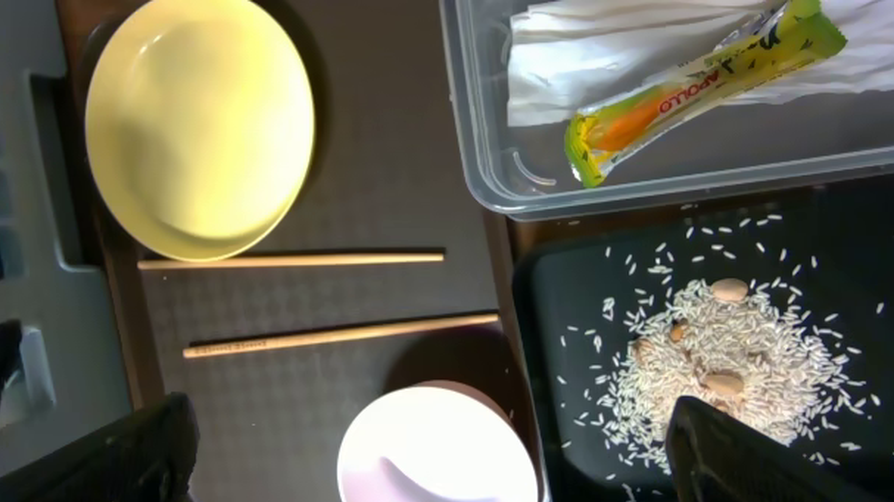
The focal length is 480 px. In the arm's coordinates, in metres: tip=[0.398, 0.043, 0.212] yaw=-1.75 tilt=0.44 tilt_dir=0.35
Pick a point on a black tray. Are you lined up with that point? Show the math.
Black tray: at (840, 223)
Going straight down, the gripper lands at: (505, 299)
Offset right in the picture: about 0.181 m
Offset up in the picture: about 0.049 m
Picture right, in the arm's axes = (cos(yaw), sin(yaw)) = (cos(-1.75), sin(-1.75)) = (-0.178, -0.984)
Picture up, in the arm's axes = (-sin(yaw), cos(yaw)) = (0.984, -0.178)
Move = offset right * picture right + offset up * picture up = 0.181 * (-0.178, -0.984) + 0.049 * (0.984, -0.178) = (0.016, -0.187) m
Target = tip + move = (0.398, 0.043) + (0.016, -0.187) = (0.414, -0.144) m
Length of the move = sqrt(0.016^2 + (-0.187)^2) = 0.188 m
Lined up (within 0.02 m)? 0.188 >= 0.02, so no
